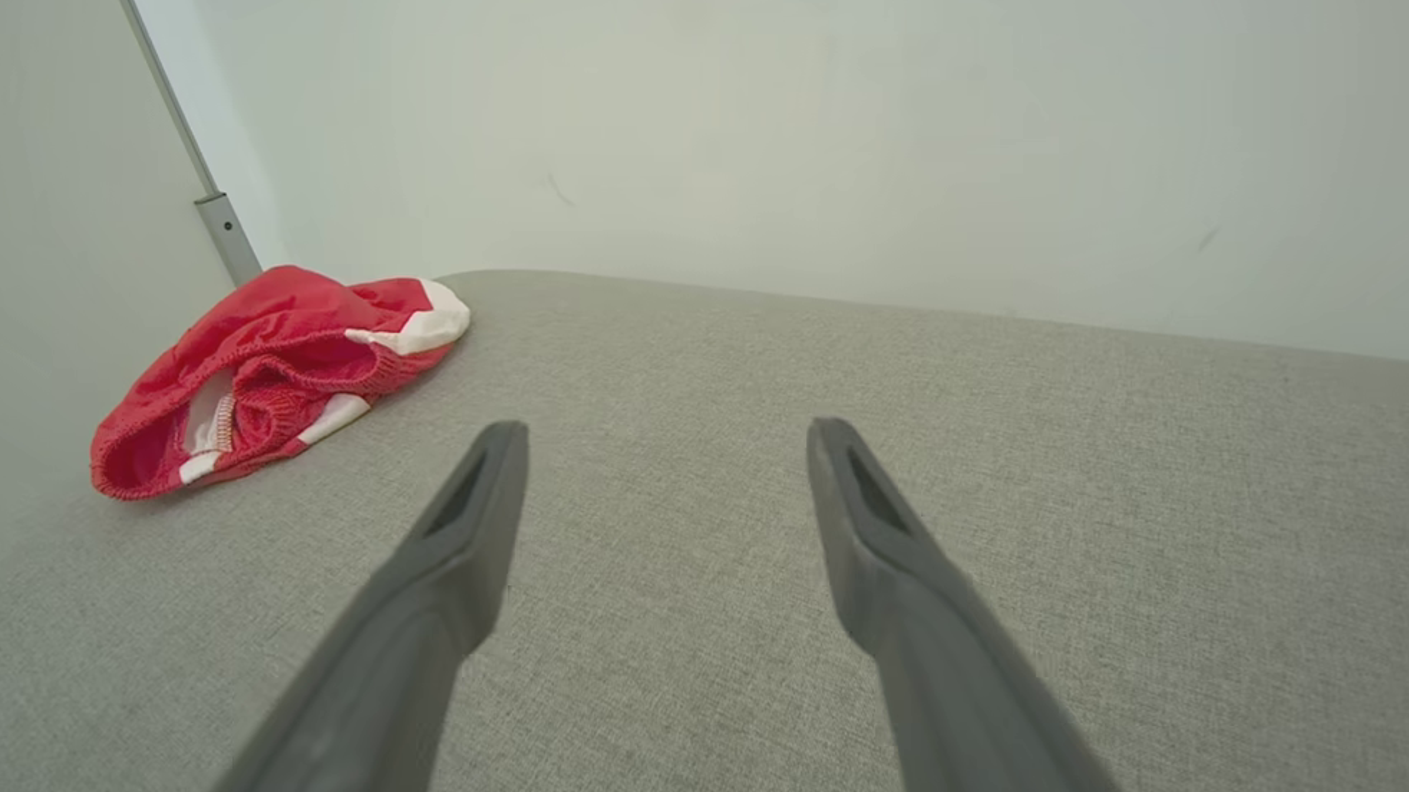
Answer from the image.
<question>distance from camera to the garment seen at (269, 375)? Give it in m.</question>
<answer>Approximately 0.368 m</answer>
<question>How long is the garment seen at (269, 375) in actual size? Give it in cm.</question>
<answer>Approximately 22.9 cm</answer>
